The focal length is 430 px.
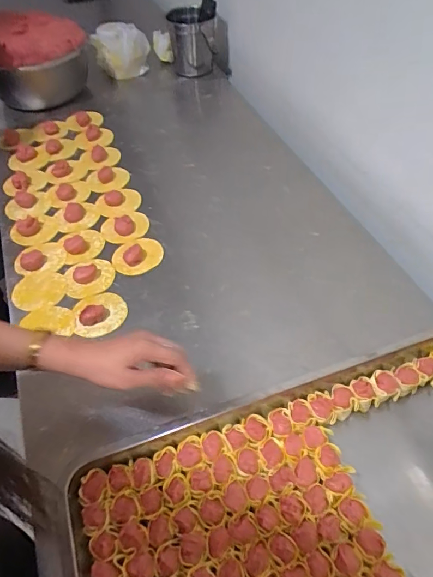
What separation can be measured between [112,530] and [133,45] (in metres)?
1.192

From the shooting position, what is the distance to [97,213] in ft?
2.699

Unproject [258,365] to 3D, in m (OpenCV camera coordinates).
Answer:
(0.058, 0.107, 0.599)

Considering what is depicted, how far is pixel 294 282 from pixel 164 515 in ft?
1.281

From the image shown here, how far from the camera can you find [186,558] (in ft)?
1.408

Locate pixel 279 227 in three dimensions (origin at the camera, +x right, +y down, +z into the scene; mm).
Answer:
(114, -111, 778)

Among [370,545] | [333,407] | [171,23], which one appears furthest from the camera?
[171,23]

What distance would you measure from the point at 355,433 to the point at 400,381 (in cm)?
11.3

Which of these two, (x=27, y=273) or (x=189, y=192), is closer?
(x=27, y=273)

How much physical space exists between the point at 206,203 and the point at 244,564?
0.608m

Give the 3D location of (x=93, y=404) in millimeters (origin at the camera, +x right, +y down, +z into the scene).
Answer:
(-164, 155, 573)

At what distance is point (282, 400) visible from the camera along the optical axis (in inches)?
20.98

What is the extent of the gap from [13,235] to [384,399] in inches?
26.30

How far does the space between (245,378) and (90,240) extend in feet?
1.249

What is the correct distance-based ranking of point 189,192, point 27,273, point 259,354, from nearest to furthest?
point 259,354
point 27,273
point 189,192

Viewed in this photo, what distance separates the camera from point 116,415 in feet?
1.852

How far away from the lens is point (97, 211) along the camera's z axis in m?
0.823

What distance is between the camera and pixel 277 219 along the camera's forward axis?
2.591 ft

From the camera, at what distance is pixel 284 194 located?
2.745ft

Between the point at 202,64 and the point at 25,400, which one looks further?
the point at 202,64

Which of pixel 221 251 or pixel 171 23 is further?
pixel 171 23

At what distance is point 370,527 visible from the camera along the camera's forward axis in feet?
1.454

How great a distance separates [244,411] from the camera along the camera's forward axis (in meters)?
0.522
